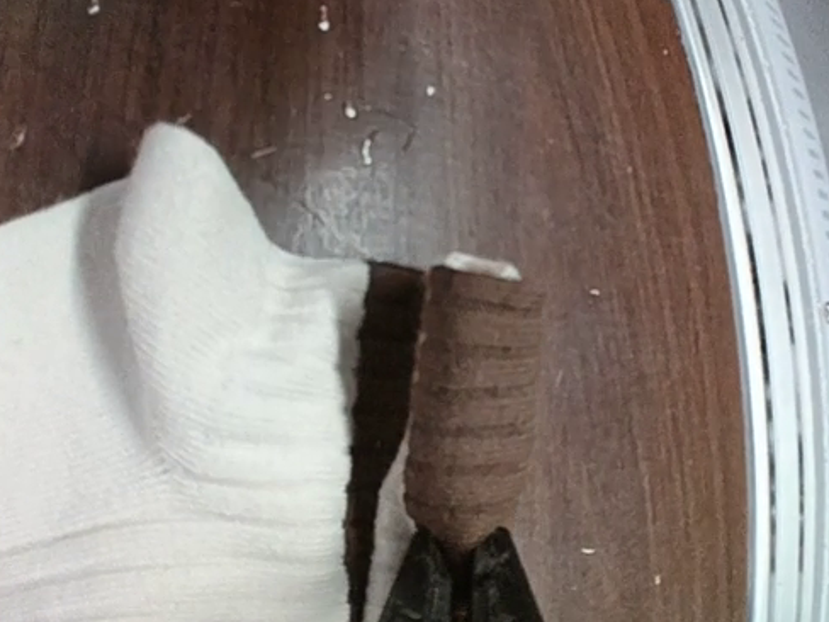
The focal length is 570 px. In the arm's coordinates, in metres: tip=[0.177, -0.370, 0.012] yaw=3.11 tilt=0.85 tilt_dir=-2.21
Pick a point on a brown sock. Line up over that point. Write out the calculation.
Brown sock: pixel (479, 347)
Spot straight below the gripper: (429, 542)
Gap right in the image ≈ -0.007 m (measured in the arm's xy plane; from this camera angle, the point appears right of the landing spot)
Gap up in the image ≈ 0.037 m
Image right, in the arm's axes = (cos(yaw), sin(yaw)) = (cos(3.11), sin(3.11)) = (-1.000, 0.032)
Image up, in the arm's axes = (-sin(yaw), cos(yaw)) = (-0.032, -1.000)
Move = gap right × image right + gap up × image up = -0.007 × (-1.000, 0.032) + 0.037 × (-0.032, -1.000) = (0.006, -0.037) m
New position = tip + move = (0.177, -0.370) + (0.006, -0.037) = (0.183, -0.407) m
Length of the move = √(0.006² + (-0.037)²) = 0.037 m
Already lined up (within 0.02 m)? 0.037 ≥ 0.02, so no
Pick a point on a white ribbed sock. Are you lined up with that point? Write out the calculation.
White ribbed sock: pixel (124, 376)
Spot straight below the gripper: (429, 542)
Gap right in the image ≈ -0.057 m
Gap up in the image ≈ 0.030 m
Image right, in the arm's axes = (cos(yaw), sin(yaw)) = (cos(3.11), sin(3.11)) = (-1.000, 0.032)
Image up, in the arm's axes = (-sin(yaw), cos(yaw)) = (-0.032, -1.000)
Move = gap right × image right + gap up × image up = -0.057 × (-1.000, 0.032) + 0.030 × (-0.032, -1.000) = (0.056, -0.032) m
New position = tip + move = (0.177, -0.370) + (0.056, -0.032) = (0.233, -0.402) m
Length of the move = √(0.056² + (-0.032)²) = 0.064 m
Lined up (within 0.02 m)? 0.064 ≥ 0.02, so no
